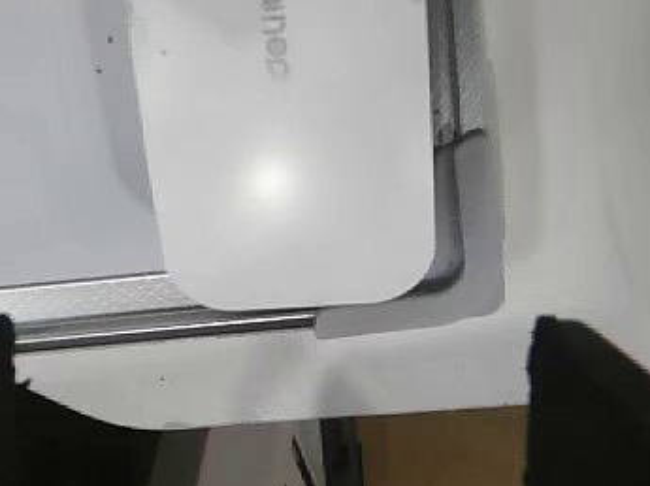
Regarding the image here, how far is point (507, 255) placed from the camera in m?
0.242

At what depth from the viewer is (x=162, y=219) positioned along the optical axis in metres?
0.198

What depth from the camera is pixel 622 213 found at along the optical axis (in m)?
0.237

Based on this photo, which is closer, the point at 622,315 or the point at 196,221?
the point at 196,221

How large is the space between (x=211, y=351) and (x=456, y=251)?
74 mm

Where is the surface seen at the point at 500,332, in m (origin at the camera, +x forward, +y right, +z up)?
(0.250, 0.046, -0.024)

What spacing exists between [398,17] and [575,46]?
0.060 meters

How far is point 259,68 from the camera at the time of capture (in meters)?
0.185

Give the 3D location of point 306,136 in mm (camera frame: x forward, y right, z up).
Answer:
(190, -4, 22)

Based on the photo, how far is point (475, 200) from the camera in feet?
0.720

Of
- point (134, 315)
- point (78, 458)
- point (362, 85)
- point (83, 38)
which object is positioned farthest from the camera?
point (78, 458)

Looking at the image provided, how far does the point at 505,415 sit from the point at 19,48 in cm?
16.5

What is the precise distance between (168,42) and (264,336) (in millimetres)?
96

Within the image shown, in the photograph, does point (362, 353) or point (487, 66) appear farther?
point (362, 353)

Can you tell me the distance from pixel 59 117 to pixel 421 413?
0.426 ft

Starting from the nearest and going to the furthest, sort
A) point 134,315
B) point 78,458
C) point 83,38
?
1. point 83,38
2. point 134,315
3. point 78,458

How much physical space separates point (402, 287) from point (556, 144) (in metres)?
0.058

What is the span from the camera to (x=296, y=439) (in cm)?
27.8

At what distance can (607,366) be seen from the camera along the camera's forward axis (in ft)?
0.347

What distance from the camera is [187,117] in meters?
0.189

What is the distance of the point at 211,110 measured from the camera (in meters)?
0.188

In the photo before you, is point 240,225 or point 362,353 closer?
point 240,225

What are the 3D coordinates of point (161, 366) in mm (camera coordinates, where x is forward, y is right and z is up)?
(256, -45, -34)
